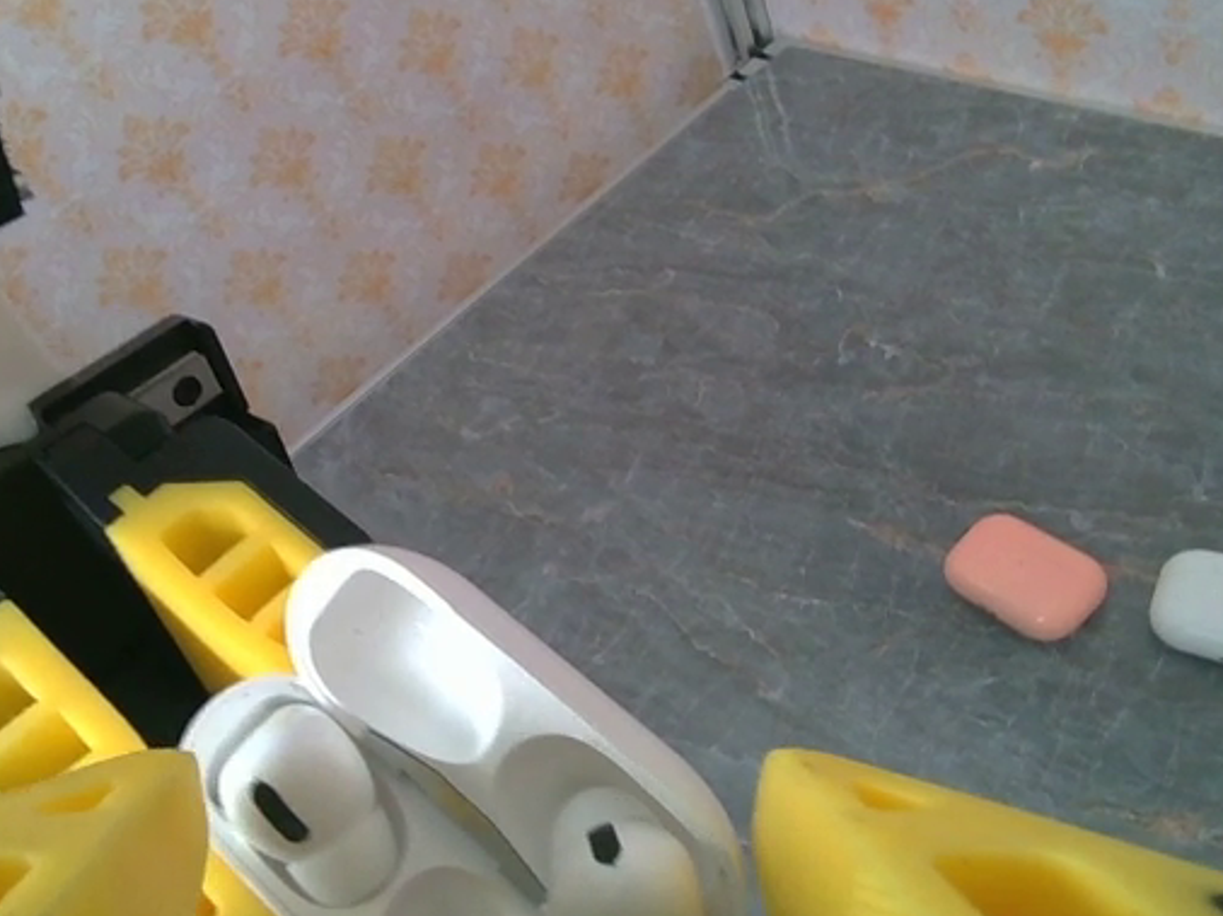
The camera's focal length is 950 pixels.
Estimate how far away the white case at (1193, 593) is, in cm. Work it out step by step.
Actual span ~ 4.3 cm
Edge pixels: (1193, 549), (1193, 656)
Span in pixels = 656 - 549 = 107 px
Depth = focal length * actual span / span in pixels = 950 * 4.3 / 107 = 38.2 cm
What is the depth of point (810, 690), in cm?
44.0
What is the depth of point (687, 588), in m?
0.51
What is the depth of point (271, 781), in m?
0.10
